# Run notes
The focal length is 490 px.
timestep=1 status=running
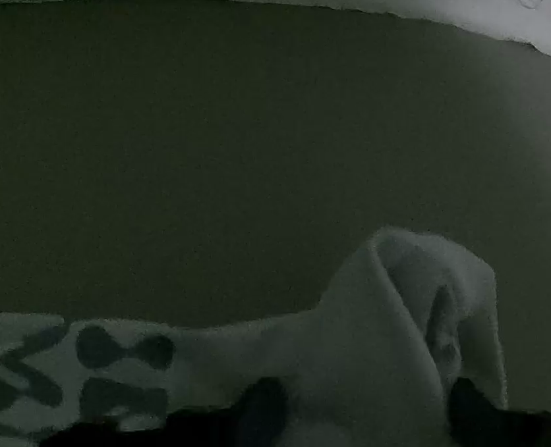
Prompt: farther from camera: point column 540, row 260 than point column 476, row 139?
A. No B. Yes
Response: A

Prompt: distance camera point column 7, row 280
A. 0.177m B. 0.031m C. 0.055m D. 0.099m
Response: A

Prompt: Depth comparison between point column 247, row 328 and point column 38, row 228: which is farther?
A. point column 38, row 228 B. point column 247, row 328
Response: A

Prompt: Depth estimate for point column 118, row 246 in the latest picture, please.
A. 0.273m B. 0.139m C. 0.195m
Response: C

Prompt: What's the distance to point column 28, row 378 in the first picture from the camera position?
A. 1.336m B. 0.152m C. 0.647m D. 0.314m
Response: B

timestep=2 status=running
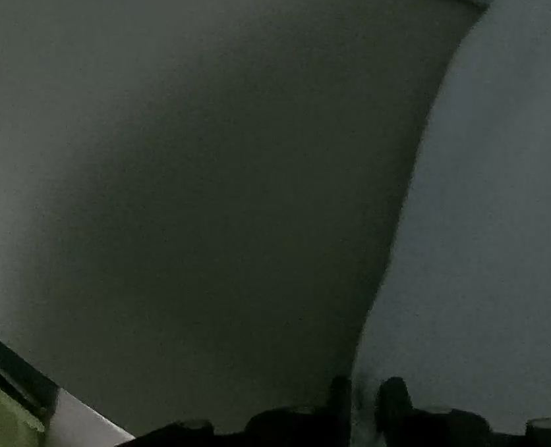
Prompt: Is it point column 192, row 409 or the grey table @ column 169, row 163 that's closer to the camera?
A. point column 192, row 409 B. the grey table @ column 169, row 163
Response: A

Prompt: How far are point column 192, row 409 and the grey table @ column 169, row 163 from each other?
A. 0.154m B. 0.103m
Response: B

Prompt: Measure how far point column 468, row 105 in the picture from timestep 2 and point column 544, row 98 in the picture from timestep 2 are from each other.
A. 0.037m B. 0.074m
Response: B

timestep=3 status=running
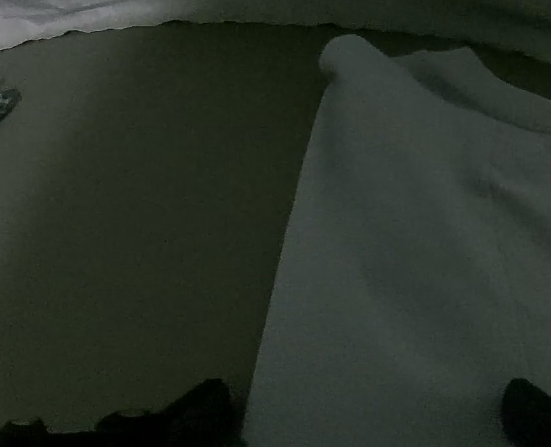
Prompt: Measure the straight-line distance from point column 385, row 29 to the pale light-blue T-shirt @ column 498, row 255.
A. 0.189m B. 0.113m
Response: A

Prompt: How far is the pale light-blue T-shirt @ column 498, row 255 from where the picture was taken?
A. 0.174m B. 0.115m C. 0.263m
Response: A

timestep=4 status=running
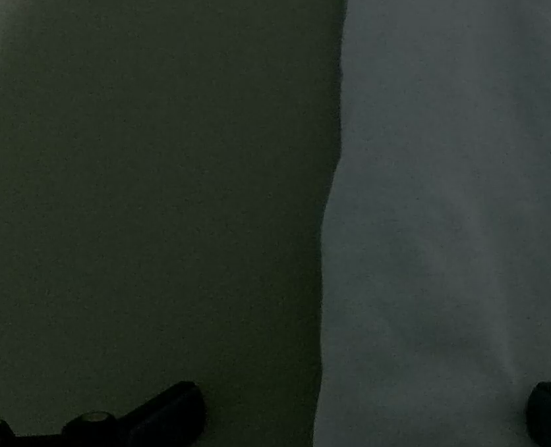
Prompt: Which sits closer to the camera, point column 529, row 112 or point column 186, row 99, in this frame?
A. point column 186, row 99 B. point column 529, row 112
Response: B

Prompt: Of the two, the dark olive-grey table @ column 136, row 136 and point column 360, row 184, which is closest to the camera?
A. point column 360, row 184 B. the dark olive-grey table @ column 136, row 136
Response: A

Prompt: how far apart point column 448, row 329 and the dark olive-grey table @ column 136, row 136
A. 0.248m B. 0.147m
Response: B

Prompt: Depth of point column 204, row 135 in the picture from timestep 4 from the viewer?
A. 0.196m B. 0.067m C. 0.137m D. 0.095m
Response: A

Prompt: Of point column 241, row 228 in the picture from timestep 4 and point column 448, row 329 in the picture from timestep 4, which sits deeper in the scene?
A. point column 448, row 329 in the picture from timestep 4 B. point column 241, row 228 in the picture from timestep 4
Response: B

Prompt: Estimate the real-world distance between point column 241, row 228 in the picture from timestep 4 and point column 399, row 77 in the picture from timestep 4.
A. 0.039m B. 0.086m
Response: B

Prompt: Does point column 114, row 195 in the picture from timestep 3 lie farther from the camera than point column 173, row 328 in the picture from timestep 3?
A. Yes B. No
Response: A

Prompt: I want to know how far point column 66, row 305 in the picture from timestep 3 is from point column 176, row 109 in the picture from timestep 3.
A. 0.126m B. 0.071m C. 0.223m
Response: A

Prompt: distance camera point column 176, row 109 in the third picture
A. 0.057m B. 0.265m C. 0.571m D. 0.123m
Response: B

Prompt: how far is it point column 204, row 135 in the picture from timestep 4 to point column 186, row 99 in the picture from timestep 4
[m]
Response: 0.024m

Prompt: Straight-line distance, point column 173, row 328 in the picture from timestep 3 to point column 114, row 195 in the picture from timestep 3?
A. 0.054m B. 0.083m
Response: B

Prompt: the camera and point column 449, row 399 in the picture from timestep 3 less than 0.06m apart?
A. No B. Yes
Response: A

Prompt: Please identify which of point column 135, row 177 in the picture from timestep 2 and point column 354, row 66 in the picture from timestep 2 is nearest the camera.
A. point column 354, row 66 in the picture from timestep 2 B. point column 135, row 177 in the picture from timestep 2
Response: B

